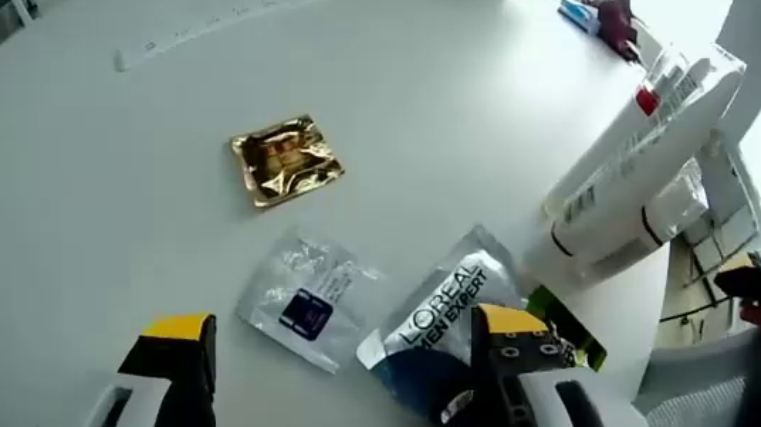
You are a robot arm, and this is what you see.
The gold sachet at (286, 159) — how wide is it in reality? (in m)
My estimate is 0.064 metres.
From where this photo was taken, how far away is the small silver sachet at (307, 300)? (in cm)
15.3 centimetres, roughly.
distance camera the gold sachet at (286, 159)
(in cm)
I'd say 20.5 centimetres.
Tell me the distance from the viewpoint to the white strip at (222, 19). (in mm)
It's 325 millimetres away.
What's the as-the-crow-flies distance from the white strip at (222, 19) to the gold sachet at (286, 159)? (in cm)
~24.9 centimetres
